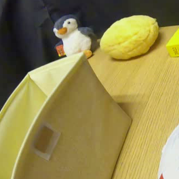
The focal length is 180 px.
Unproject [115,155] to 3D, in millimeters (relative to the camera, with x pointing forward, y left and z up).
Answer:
(282, -36, -122)

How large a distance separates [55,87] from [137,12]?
2.266 ft

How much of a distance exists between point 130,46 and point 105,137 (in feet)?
1.01

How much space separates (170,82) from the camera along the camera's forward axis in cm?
35.9

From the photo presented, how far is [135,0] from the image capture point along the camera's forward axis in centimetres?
71.2

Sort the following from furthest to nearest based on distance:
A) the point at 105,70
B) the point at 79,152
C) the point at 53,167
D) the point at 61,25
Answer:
the point at 61,25 > the point at 105,70 > the point at 79,152 > the point at 53,167

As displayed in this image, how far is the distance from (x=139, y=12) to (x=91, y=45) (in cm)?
27.3

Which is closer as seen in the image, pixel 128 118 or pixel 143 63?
pixel 128 118

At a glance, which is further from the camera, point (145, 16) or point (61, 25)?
point (61, 25)

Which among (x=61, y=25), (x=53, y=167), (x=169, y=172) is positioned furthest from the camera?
(x=61, y=25)

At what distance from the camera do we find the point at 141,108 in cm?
34.9

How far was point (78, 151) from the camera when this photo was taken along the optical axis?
23.1 centimetres

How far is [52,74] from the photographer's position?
0.33m

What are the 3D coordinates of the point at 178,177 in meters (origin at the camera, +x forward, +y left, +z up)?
(0.157, -0.087, -0.110)

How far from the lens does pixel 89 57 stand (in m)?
0.73

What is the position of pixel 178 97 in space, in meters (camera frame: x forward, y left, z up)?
(0.316, -0.168, -0.016)

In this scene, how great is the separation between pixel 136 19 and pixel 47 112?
0.41 metres

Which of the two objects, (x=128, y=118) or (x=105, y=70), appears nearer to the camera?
(x=128, y=118)

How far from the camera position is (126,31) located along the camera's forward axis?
0.47 metres

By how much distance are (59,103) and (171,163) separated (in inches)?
6.17

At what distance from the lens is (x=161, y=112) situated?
0.31 meters

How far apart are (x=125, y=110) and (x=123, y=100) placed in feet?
0.12

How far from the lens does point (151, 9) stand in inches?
27.43
